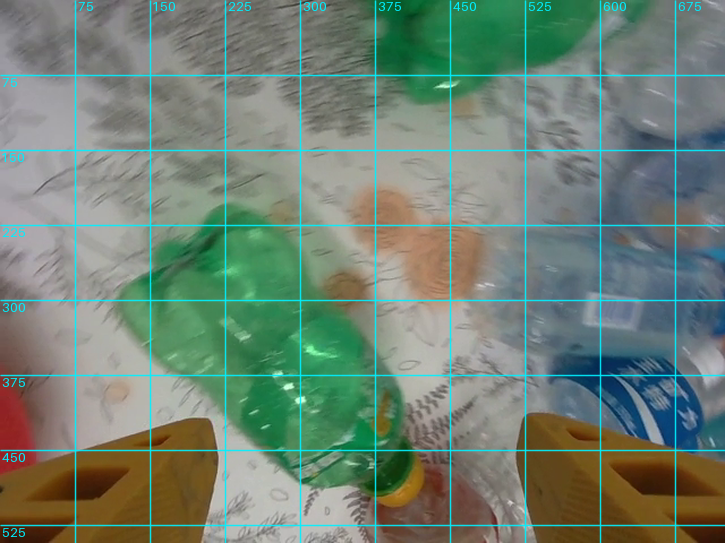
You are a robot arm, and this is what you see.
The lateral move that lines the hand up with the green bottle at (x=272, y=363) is 0.03 m to the left.
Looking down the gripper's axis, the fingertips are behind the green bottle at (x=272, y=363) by 0.05 m.
